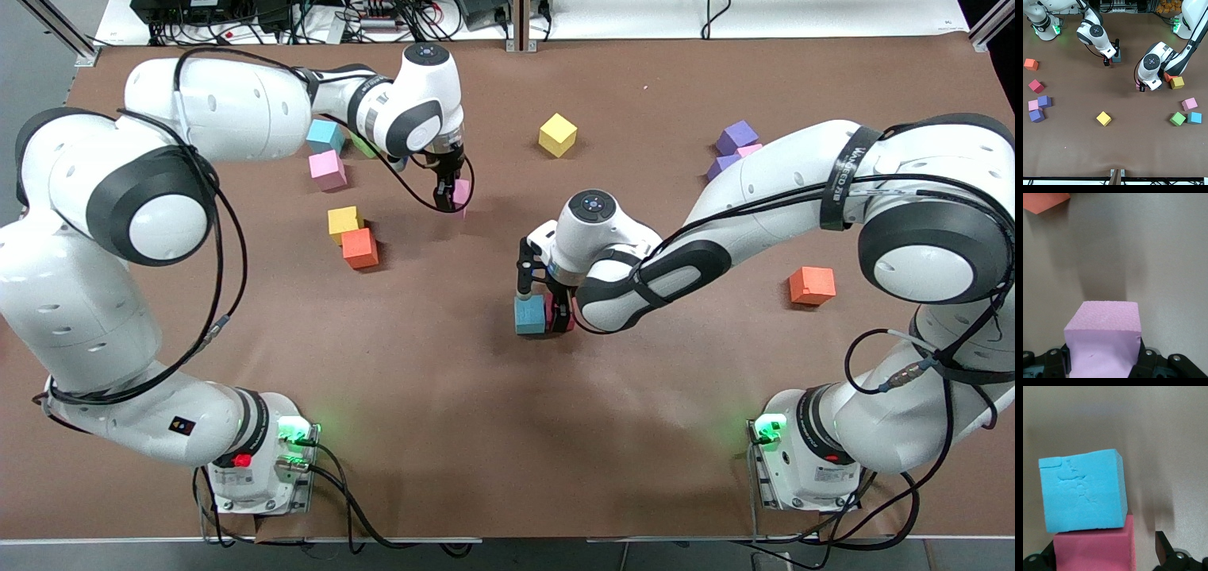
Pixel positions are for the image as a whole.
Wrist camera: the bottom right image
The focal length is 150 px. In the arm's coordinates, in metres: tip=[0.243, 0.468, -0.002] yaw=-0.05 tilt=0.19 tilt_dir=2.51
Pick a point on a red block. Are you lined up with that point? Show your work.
Red block: at (1094, 549)
Spot straight below the gripper: (1111, 533)
Error right in the picture: about -0.001 m
Error up in the picture: about 0.009 m, after correcting for the viewing angle (in raw pixels, the point is below the landing spot)
Picture right, in the arm's axes = (cos(yaw), sin(yaw)) = (cos(-0.05), sin(-0.05)) = (0.999, -0.050)
Picture up, in the arm's axes = (-sin(yaw), cos(yaw)) = (0.050, 0.999)
Move = error right * picture right + error up * picture up = -0.001 * (0.999, -0.050) + 0.009 * (0.050, 0.999) = (-0.001, 0.009) m
Goal = tip + move = (0.243, 0.468) + (-0.001, 0.009) = (0.242, 0.477) m
Length of the move = sqrt((-0.001)^2 + 0.009^2) = 0.009 m
Lined up (within 0.02 m)? 0.009 < 0.02, so yes
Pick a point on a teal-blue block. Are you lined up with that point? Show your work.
Teal-blue block: at (1082, 496)
Spot straight below the gripper: (1111, 533)
Error right in the picture: about -0.010 m
Error up in the picture: about 0.048 m
Picture right, in the arm's axes = (cos(yaw), sin(yaw)) = (cos(-0.05), sin(-0.05)) = (0.999, -0.050)
Picture up, in the arm's axes = (-sin(yaw), cos(yaw)) = (0.050, 0.999)
Move = error right * picture right + error up * picture up = -0.010 * (0.999, -0.050) + 0.048 * (0.050, 0.999) = (-0.008, 0.048) m
Goal = tip + move = (0.243, 0.468) + (-0.008, 0.048) = (0.235, 0.516) m
Length of the move = sqrt((-0.008)^2 + 0.048^2) = 0.049 m
Lined up (within 0.02 m)? 0.049 >= 0.02, so no
